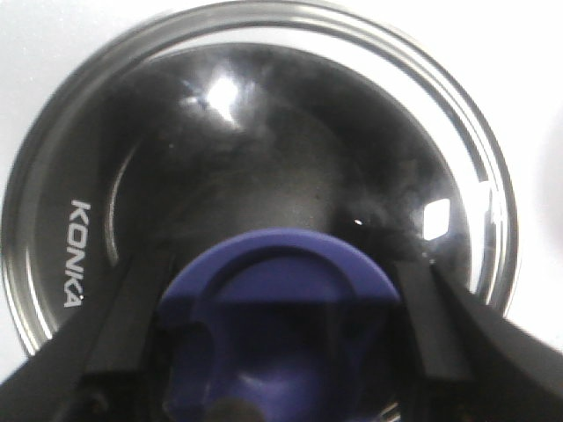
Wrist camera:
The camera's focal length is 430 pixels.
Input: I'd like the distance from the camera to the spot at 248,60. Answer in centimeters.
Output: 19.3 cm
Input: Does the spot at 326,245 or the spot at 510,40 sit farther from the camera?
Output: the spot at 510,40
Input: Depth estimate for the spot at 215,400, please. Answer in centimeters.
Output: 9.6 cm
